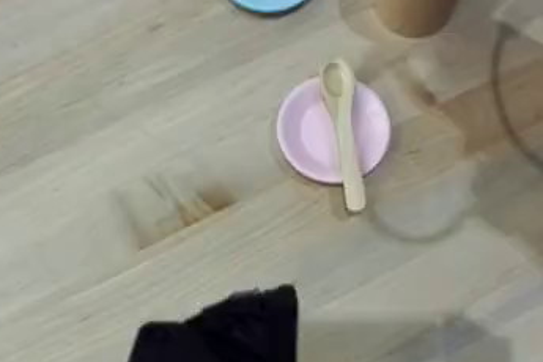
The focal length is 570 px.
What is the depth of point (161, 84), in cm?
41.5
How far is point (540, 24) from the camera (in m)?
0.43
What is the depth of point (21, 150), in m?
0.40
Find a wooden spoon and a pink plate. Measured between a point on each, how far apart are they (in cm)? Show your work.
Wooden spoon: at (342, 125), depth ≈ 39.5 cm
Pink plate: at (304, 137), depth ≈ 40.7 cm
Offset across the image ≈ 2.7 cm
Depth offset = 40.7 − 39.5 = 1.2 cm
Total distance = √(offset across the image² + depth offset²) = √(2.7² + 1.2²) = 3.0 cm
